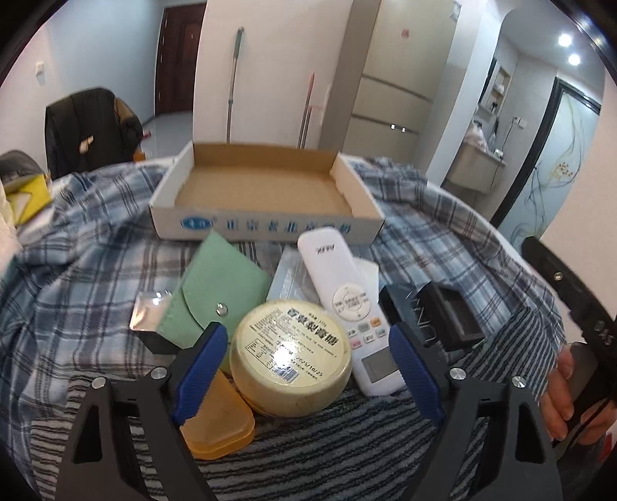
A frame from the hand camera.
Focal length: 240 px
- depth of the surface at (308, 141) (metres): 1.63
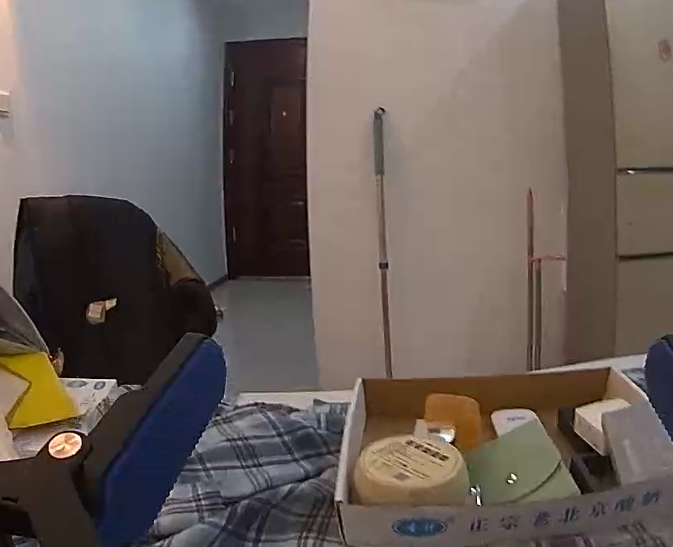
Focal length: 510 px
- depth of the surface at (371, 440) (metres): 0.41
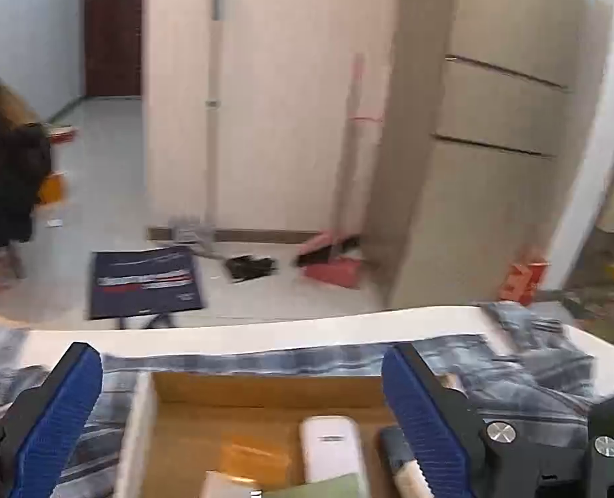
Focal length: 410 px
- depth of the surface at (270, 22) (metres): 1.33
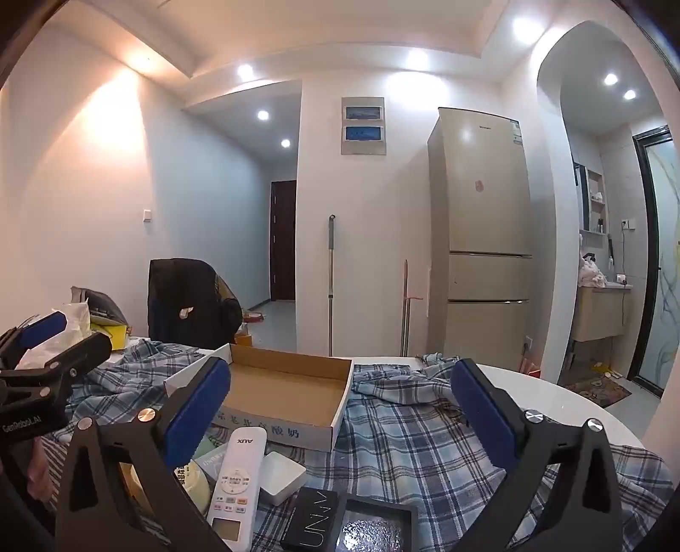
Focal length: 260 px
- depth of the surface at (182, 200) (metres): 2.15
